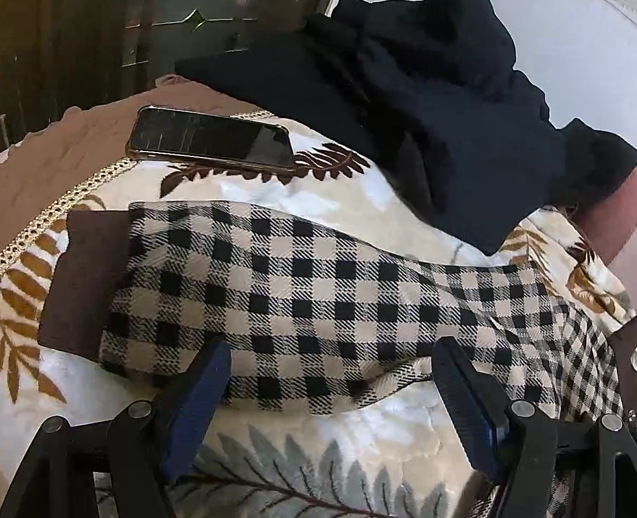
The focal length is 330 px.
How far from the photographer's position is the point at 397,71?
0.36 m

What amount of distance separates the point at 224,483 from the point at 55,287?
0.478 feet

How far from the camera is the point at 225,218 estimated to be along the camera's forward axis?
0.683 ft

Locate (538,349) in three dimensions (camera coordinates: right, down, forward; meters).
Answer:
(0.174, 0.074, 0.217)

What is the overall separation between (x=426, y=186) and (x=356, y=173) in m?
0.08

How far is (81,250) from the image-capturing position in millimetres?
165

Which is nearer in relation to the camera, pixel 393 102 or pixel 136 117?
pixel 136 117

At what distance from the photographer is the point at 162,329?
0.511ft

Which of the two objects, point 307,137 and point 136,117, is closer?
point 136,117

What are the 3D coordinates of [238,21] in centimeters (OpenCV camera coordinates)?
(-21.7, -62.0, 69.7)

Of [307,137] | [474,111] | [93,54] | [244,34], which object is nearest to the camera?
[474,111]

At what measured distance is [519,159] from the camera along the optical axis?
0.32 m

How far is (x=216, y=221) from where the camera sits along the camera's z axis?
0.20 meters

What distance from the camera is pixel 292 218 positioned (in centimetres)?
22.8

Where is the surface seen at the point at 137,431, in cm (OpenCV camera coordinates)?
(-4.4, 4.1, 6.4)

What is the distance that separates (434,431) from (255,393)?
118mm

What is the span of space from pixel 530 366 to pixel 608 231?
45.0cm

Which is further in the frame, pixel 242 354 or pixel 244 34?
pixel 244 34

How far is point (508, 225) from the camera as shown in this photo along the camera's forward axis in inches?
13.70

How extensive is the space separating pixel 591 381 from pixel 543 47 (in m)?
0.75

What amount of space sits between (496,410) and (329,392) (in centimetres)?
12.1

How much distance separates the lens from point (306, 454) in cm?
16.4

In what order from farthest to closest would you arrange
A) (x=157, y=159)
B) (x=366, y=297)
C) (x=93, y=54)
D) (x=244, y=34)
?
(x=244, y=34), (x=93, y=54), (x=157, y=159), (x=366, y=297)
